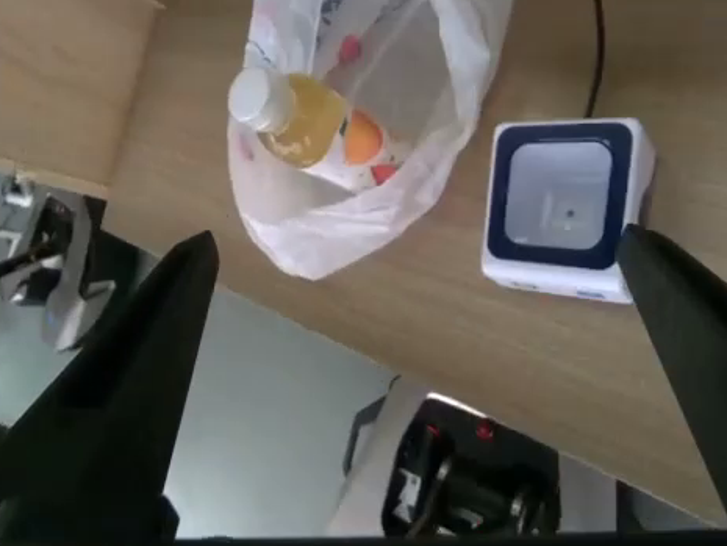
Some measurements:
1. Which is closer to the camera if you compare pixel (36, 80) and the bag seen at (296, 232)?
the bag seen at (296, 232)
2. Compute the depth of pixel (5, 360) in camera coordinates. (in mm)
2478 mm
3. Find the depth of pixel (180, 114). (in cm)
67.1 cm
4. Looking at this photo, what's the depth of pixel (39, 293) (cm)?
193.4 cm
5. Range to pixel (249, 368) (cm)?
155.3 cm
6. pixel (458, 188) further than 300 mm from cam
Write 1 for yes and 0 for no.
1
